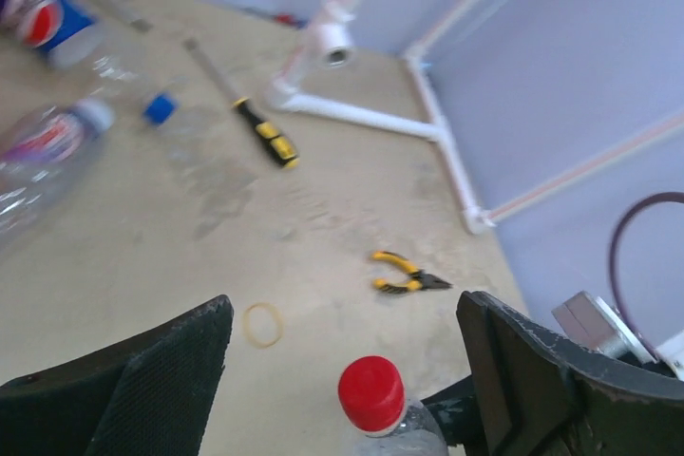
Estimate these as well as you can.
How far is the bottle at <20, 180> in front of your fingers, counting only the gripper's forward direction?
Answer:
The bottle at <20, 180>: 163 mm.
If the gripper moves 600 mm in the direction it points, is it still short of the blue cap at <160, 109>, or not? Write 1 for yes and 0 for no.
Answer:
0
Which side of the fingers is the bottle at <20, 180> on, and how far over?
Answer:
272 mm to the left, approximately.
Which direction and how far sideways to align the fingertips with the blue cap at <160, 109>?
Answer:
210 mm to the left, roughly.
